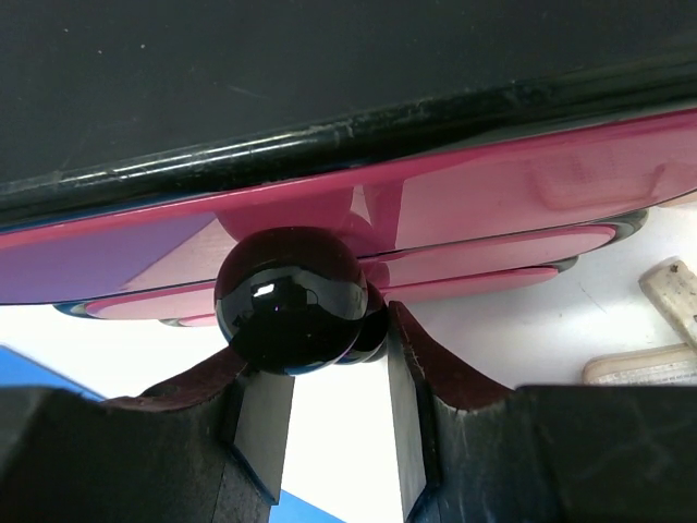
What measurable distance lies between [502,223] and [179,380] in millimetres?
75

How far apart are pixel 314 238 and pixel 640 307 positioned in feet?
0.667

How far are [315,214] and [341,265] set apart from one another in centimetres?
1.2

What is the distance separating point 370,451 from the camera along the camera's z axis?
0.720 ft

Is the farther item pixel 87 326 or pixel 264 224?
pixel 87 326

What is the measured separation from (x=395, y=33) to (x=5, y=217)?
0.067 metres

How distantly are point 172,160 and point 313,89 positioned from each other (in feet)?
0.075

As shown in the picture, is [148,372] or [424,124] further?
[148,372]

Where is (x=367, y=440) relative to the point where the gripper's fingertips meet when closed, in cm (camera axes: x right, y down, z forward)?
(1.1, 7.5, 7.2)

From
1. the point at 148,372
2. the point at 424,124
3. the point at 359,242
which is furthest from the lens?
the point at 148,372

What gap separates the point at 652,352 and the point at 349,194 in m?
0.208

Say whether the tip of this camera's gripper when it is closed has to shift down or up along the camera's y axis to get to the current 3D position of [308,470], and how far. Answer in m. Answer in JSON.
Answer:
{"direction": "down", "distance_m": 0.091}

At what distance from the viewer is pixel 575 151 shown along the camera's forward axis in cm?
6.4

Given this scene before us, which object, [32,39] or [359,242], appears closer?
[32,39]

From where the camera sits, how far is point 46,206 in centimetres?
6.6

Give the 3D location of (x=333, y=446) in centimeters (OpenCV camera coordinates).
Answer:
(-1.2, 9.8, 22.3)

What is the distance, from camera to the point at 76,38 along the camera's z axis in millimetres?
69

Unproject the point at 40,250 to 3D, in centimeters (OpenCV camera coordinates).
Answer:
(-5.7, -0.2, 7.7)

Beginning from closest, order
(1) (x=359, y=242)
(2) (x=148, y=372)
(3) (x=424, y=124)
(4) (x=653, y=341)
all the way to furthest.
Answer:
1. (3) (x=424, y=124)
2. (1) (x=359, y=242)
3. (4) (x=653, y=341)
4. (2) (x=148, y=372)

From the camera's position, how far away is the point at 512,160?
65 mm

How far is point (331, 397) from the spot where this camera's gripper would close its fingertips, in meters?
0.097

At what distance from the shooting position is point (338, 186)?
67 mm

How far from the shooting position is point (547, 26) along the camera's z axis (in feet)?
0.189

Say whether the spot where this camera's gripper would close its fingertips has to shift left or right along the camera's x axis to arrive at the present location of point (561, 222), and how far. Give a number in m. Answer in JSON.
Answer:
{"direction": "right", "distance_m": 0.053}

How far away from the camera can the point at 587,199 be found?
0.086 m

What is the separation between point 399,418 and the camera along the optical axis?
10.7 centimetres

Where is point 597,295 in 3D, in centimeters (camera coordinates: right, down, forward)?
(12.3, 1.9, 21.8)
